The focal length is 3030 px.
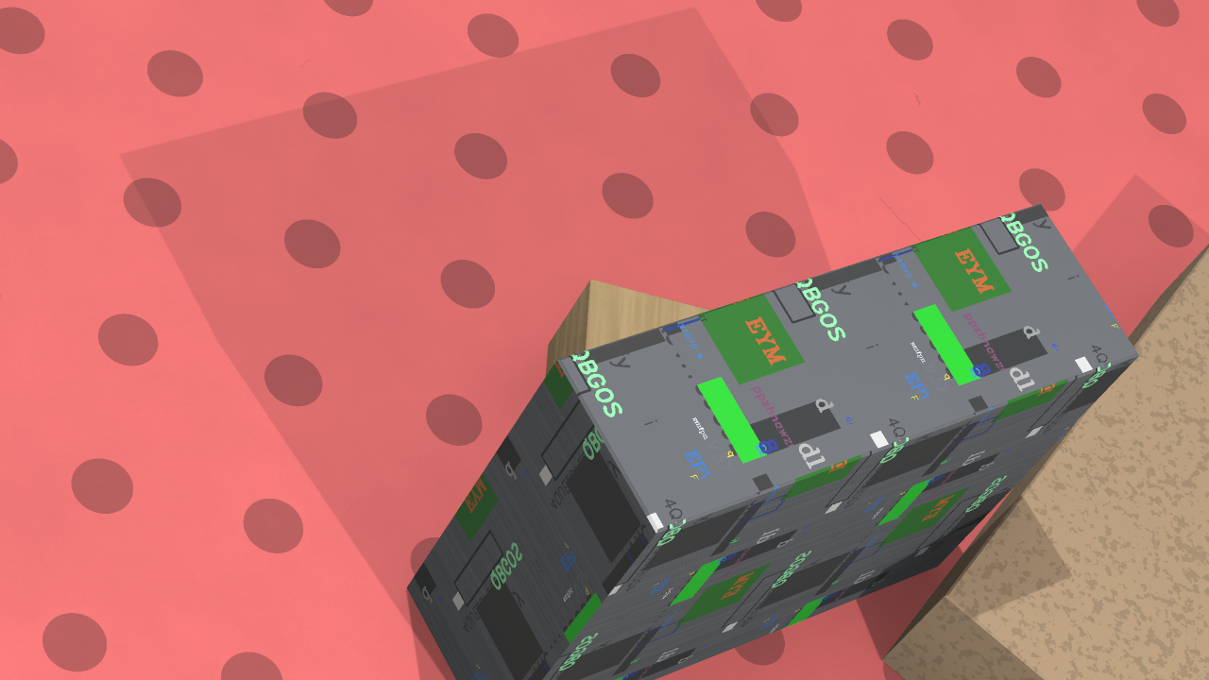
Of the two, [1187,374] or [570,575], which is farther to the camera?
[1187,374]

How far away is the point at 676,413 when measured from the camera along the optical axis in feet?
2.833

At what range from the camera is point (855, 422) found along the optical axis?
34.82 inches

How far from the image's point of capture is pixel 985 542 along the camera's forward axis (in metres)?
1.003

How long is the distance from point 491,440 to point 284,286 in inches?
3.41

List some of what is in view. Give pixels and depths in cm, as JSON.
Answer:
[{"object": "box", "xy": [768, 458], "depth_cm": 86.7}]

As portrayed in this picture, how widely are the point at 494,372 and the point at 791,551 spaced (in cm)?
14.6

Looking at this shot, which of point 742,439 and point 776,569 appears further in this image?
point 776,569

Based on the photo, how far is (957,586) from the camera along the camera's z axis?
988 millimetres

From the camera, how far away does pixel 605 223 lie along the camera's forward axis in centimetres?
108.1

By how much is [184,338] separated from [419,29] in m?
0.168

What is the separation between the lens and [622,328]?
100.3 centimetres

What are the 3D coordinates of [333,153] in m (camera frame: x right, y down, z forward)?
(-0.094, -0.065, 1.054)

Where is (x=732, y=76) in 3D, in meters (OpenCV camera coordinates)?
(0.048, -0.099, 1.139)

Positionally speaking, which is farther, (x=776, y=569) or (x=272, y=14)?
(x=272, y=14)

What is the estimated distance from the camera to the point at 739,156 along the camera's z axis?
3.673 feet

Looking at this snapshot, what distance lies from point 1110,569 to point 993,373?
0.434 ft

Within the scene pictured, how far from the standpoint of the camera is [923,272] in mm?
924
